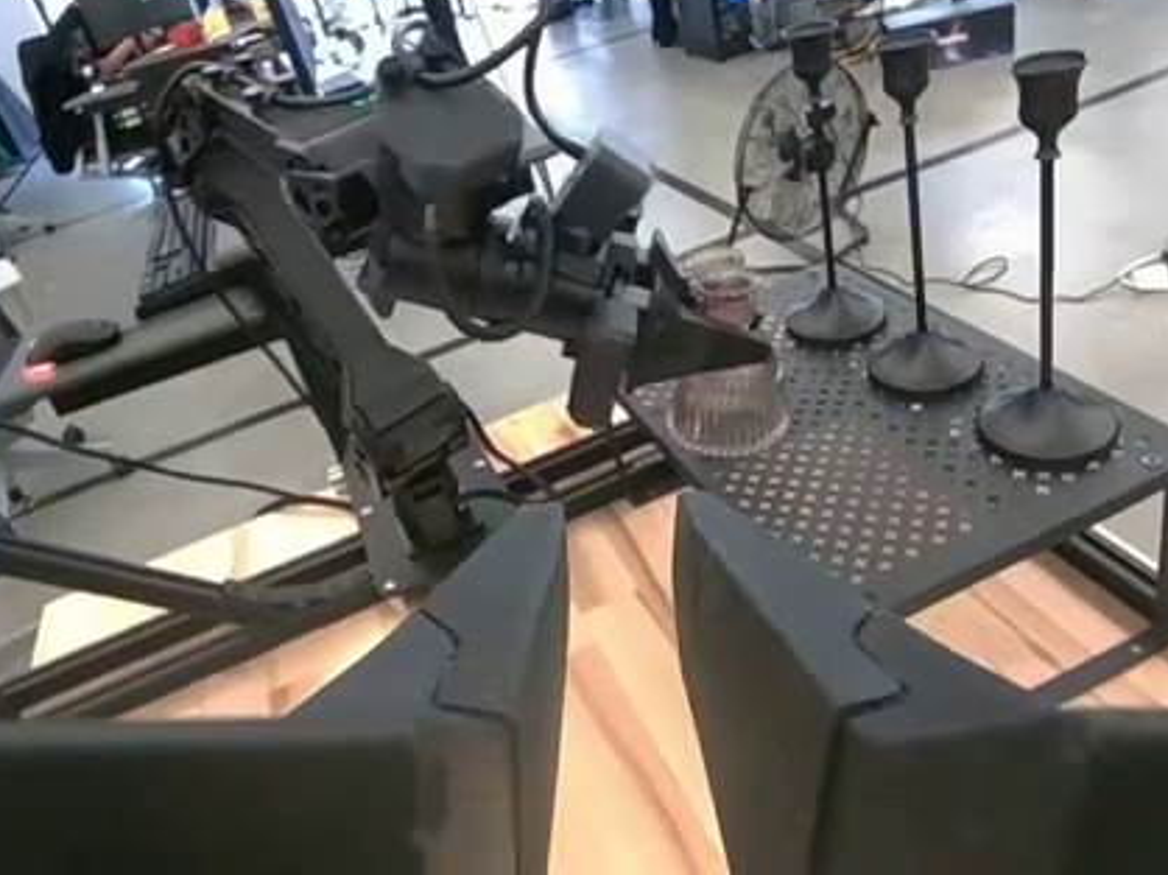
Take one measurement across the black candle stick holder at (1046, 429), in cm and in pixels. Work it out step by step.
True size ≈ 20.7 cm
Edge pixels: (1049, 54), (1049, 468)
Apparent size = 468 − 54 = 414 px
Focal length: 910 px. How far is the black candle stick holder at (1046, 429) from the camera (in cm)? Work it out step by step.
Distance = focal length × true size / apparent size = 910 × 20.7 / 414 = 45.5 cm
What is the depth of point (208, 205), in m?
0.680
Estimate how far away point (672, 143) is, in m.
3.972
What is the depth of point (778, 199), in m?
2.814
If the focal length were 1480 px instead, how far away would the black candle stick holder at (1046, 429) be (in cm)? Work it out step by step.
Distance = focal length × true size / apparent size = 1480 × 20.7 / 414 = 74.0 cm
